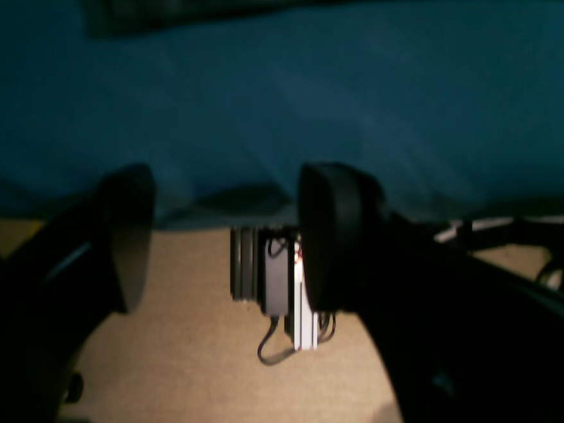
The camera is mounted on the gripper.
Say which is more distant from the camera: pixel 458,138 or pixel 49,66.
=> pixel 458,138
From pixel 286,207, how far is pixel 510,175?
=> 3.1 inches
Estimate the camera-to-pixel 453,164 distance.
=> 5.0 inches
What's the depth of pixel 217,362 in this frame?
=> 36.3 inches
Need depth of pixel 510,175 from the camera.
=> 5.2 inches
